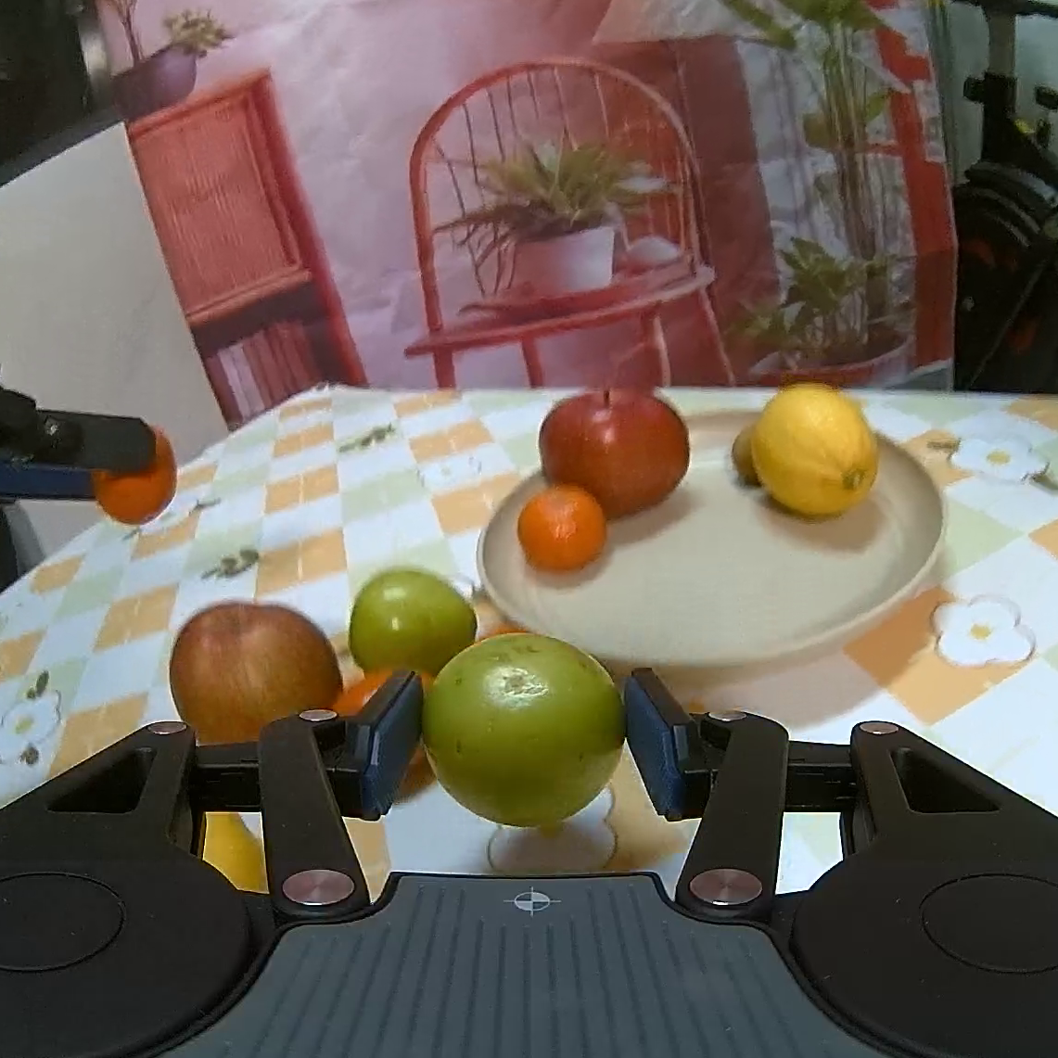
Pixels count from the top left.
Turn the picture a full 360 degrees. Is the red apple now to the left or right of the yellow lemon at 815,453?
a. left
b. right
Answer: a
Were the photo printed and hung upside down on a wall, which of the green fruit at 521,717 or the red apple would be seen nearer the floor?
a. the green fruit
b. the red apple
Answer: b
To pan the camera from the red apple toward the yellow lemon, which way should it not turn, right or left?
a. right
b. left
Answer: b
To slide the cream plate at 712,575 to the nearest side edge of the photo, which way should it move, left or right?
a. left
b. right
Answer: b
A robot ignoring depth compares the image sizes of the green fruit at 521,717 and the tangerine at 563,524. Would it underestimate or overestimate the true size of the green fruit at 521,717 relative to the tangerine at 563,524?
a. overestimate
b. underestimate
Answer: a
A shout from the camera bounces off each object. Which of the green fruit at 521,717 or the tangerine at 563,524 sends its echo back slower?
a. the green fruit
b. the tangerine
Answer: b
